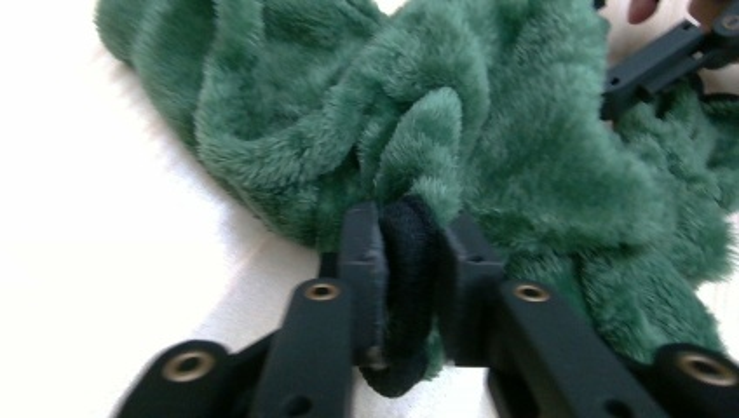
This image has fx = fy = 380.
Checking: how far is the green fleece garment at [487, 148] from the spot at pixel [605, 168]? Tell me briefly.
Around 0.036 meters, point to point.
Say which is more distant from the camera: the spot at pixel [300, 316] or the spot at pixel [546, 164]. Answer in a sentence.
It's the spot at pixel [546, 164].
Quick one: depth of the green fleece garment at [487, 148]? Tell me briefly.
0.123 meters from the camera.
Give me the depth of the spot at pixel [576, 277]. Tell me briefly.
Roughly 0.109 meters.
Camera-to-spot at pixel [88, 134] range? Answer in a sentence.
I'd say 0.131 meters.
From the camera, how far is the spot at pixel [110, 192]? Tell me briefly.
Estimated at 0.125 meters.
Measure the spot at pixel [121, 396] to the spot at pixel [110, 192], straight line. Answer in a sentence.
That's roughly 0.064 meters.
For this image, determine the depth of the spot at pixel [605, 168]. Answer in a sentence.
That's 0.117 meters.
